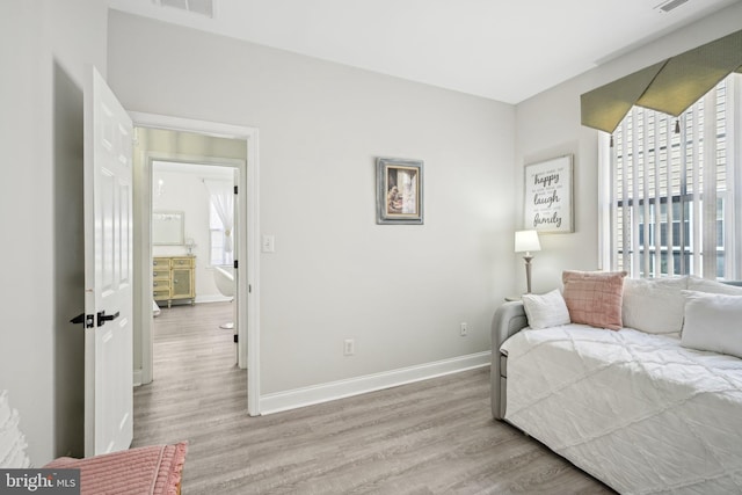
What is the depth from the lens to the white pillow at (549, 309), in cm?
235.0
